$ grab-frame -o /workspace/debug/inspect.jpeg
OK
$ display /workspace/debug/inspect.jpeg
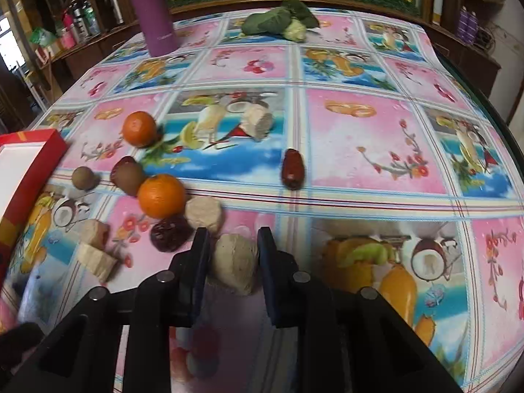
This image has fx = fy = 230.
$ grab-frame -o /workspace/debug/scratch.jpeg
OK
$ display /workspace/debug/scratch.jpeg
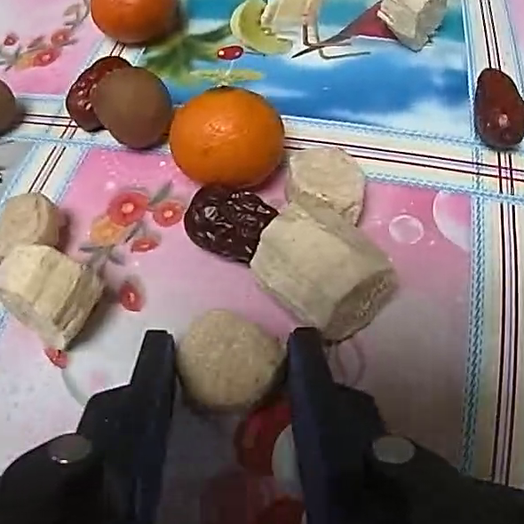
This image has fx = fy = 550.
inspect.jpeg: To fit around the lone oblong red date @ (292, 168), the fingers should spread 16 millimeters.
